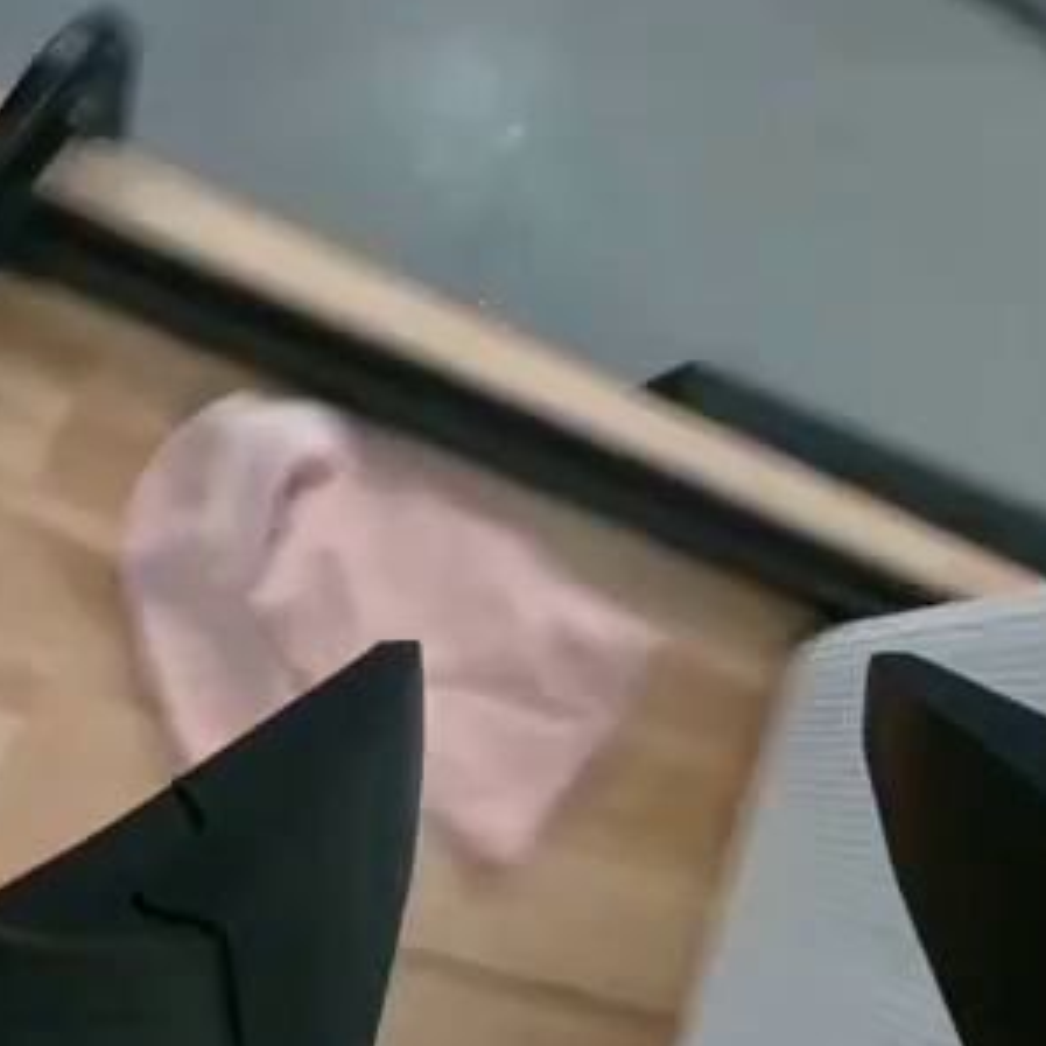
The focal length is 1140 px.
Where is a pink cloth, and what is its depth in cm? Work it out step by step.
Location: (306, 554)
Edges: (136, 490), (564, 788)
Size in pixels = √((564 − 136)² + (788 − 490)²) = 522 px
True size ≈ 15.1 cm
Distance from the camera = focal length × true size ÷ size in pixels = 1140 × 15.1 ÷ 522 = 33.0 cm
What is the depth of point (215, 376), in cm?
32.0
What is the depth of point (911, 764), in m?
0.094
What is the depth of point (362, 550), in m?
0.328
